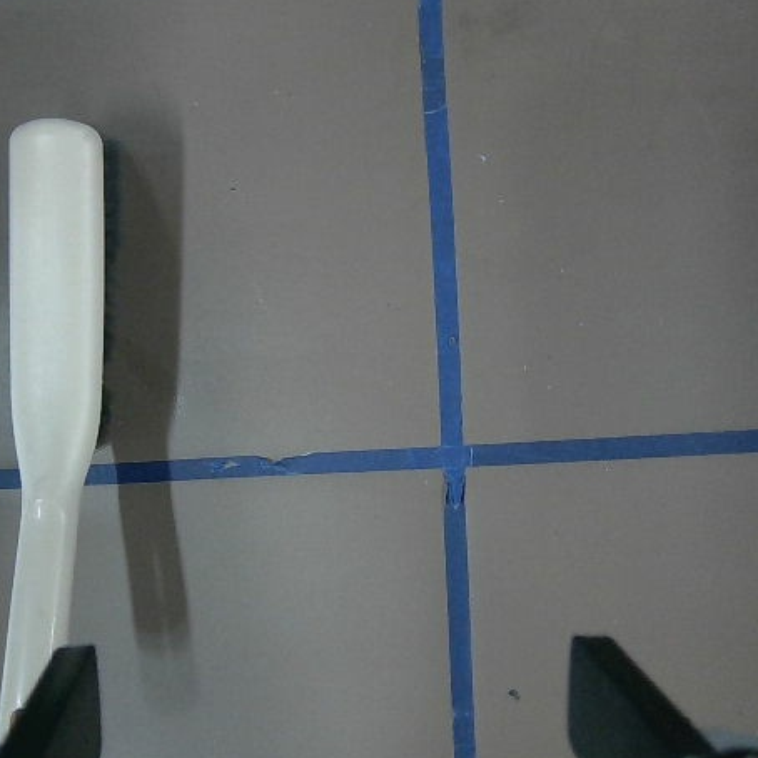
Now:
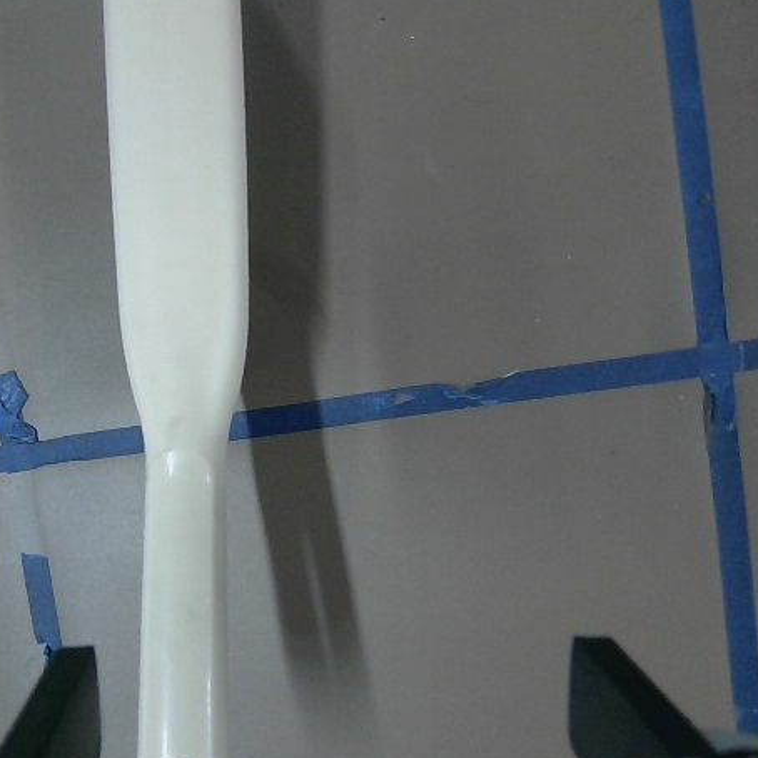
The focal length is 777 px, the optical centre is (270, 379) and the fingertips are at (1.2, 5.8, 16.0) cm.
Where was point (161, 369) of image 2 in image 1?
[35, 442]
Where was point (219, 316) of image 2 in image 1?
[79, 409]
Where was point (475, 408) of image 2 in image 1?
[281, 476]
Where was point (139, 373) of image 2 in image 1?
[21, 442]
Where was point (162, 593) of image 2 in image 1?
[25, 597]
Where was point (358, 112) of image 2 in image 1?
[209, 256]
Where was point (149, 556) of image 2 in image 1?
[17, 571]
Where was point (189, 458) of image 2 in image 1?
[50, 505]
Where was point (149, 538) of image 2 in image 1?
[19, 558]
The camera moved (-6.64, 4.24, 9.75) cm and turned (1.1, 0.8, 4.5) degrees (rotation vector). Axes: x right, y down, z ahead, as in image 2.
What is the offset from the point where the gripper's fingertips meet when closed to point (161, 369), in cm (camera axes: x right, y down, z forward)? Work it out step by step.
Same point in image 1: (35, 442)
Lens distortion: small
Without the rotation = (35, 442) rotated by (-1.1, -0.8, -4.5) degrees = (29, 476)
Parallax in x = 29 - 161 = -132 px
Pixels from centre = 29 - 270 = -241 px
Depth = (focal length * move right - pixels from centre * move ahead) / parallax = (777 * (-6.64) - (-241) * 9.75) / (-132) = (-5159.28 - (-2349.75)) / (-132) = -2809.53 / (-132) = 21.3 cm
Right of the camera = (x - centre x) * depth / focal length = (161 - 270) * 21.3 / 777 = -3.0 cm
Down from the camera = (y - centre y) * depth / focal length = (369 - 379) * 21.3 / 777 = -0.3 cm
From the fingertips = (right, down, depth) - fingertips = (-3.0, -0.3, 21.3) - (1.2, 5.8, 16.0) = (-4.2, -6.1, 5.3) cm
Between the fingers? no
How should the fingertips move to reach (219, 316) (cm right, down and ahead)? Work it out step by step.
Same point in image 1: (79, 409)
Lens distortion: small
Without the rotation = (79, 409) rotated by (-1.1, -0.8, -4.5) degrees = (71, 439)
Parallax in x = 71 - 219 = -148 px
Pixels from centre = 71 - 270 = -199 px
Depth = (focal length * move right - pixels from centre * move ahead) / parallax = (777 * (-6.64) - (-199) * 9.75) / (-148) = (-5159.28 - (-1940.25)) / (-148) = -3219.03 / (-148) = 21.8 cm
Right of the camera = (x - centre x) * depth / focal length = (219 - 270) * 21.8 / 777 = -1.4 cm
Down from the camera = (y - centre y) * depth / focal length = (316 - 379) * 21.8 / 777 = -1.8 cm
From the fingertips = (right, down, depth) - fingertips = (-1.4, -1.8, 21.8) - (1.2, 5.8, 16.0) = (-2.6, -7.6, 5.8) cm
Between the fingers? no
